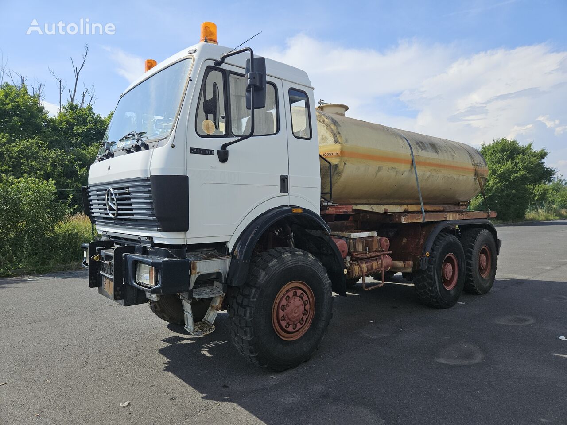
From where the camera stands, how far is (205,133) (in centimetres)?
327

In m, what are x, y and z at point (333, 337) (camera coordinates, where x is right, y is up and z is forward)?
(0.60, -1.50, 4.49)

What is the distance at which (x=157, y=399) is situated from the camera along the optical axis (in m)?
3.07

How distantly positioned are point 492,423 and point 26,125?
84.9 feet

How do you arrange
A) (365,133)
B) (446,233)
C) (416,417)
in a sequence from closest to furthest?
(416,417)
(365,133)
(446,233)

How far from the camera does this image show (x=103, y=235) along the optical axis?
4.22 m

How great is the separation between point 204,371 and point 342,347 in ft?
5.03

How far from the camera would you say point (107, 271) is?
362cm

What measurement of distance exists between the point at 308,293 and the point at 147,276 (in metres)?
1.58

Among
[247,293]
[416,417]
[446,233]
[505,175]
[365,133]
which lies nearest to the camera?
[416,417]

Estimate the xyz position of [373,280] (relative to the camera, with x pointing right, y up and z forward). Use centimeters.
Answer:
(189, -144, 787)

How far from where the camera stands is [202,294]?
3256 millimetres

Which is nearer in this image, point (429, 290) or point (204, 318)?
point (204, 318)

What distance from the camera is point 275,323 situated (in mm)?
3518

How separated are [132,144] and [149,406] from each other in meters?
2.23

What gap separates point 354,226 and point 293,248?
72.3 inches

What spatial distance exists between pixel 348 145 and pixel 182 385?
10.5ft

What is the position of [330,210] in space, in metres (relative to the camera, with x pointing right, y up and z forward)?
(0.56, 0.03, 4.52)

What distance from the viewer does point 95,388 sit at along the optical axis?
128 inches

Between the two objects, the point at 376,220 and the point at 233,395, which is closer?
the point at 233,395

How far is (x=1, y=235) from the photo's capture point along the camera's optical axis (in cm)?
853

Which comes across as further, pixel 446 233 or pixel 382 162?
pixel 446 233

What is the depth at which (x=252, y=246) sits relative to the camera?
3387mm
